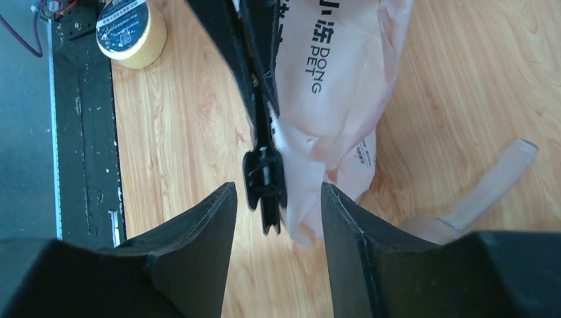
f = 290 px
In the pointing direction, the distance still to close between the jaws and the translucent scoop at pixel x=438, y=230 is 1.4 in.
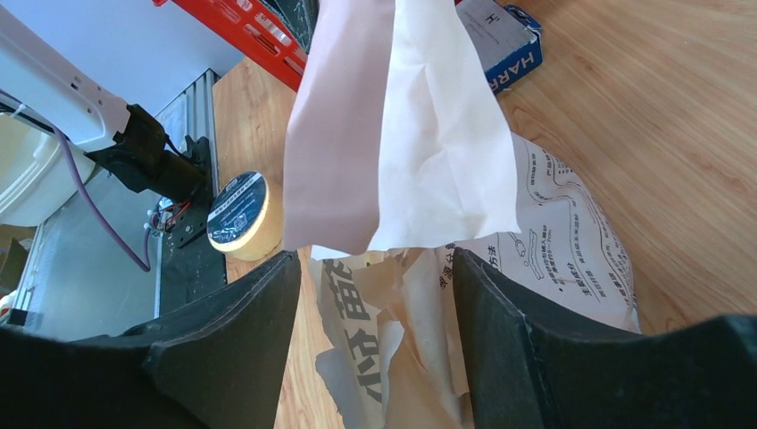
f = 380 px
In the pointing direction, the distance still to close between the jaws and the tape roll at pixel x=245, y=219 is 7.4 in.
